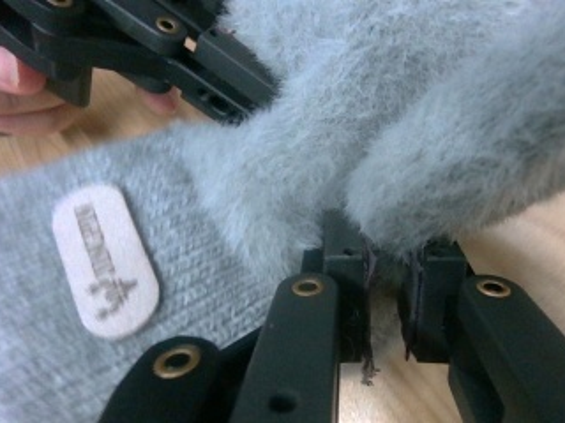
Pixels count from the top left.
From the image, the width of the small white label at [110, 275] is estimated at 3.5 cm.
